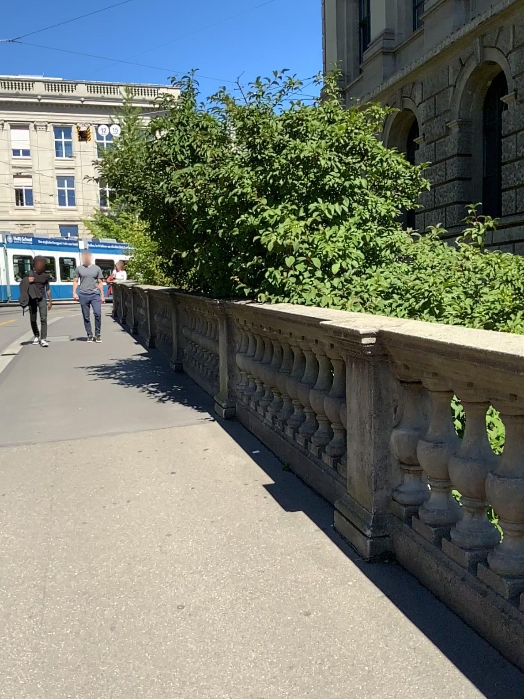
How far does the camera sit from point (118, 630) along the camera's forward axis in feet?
8.65

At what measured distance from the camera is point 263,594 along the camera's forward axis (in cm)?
288

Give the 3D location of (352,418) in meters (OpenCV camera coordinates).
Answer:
(0.43, 0.33, 3.34)

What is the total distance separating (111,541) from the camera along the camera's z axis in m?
3.53

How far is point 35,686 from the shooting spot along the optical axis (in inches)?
90.8

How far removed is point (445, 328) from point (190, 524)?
1.82 m

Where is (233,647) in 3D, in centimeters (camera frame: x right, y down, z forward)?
(-10, 106, 248)

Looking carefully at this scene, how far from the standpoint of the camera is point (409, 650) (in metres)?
2.39

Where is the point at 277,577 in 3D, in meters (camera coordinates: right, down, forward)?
(0.06, 0.99, 3.03)

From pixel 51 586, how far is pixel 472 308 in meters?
3.16

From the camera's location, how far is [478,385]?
2.45 metres

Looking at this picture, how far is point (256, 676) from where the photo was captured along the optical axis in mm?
2295

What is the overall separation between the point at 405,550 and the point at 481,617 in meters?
0.59

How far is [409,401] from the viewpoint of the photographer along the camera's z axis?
3154 mm

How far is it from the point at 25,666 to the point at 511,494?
1784 millimetres

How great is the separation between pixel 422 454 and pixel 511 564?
587 mm

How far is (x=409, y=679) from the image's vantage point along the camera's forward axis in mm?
2233
